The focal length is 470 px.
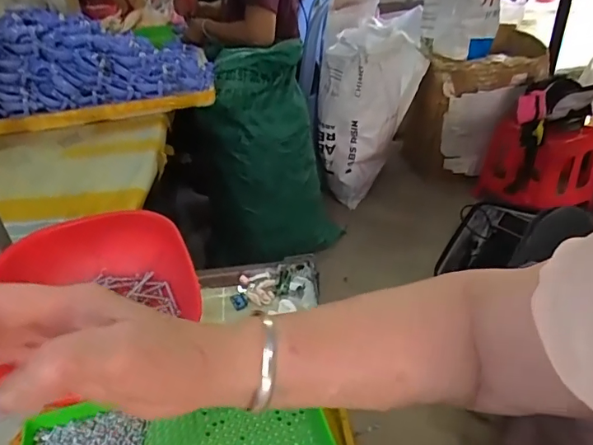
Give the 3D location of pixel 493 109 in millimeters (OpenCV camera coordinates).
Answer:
(735, -422, 1745)

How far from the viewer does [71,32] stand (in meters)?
1.073

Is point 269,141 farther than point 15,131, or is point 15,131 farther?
point 269,141

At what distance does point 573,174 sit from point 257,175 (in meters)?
1.123

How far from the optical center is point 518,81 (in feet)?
5.482

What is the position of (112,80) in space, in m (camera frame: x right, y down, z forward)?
(-0.424, -0.327, 1.077)

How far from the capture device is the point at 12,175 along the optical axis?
3.033ft

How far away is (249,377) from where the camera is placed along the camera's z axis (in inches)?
10.81

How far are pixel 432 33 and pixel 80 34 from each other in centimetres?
124.4

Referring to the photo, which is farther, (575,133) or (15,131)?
(575,133)

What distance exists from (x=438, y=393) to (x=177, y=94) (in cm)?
97.9

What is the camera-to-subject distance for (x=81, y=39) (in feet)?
3.538

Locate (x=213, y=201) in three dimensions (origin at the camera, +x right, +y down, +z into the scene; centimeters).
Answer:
(-32.0, -8.1, 181.2)

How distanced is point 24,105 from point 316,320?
1.023 meters

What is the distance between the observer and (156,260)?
53.8cm

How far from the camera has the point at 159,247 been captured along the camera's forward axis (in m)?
0.533

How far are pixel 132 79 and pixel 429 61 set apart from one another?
1156 mm

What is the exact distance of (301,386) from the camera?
290mm

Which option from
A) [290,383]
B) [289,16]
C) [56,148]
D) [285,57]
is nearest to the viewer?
[290,383]

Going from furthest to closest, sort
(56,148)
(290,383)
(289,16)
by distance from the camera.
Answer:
1. (289,16)
2. (56,148)
3. (290,383)

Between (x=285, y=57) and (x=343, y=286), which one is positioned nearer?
(x=285, y=57)

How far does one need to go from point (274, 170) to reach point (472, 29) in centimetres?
94.2

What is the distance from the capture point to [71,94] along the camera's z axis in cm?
105.4
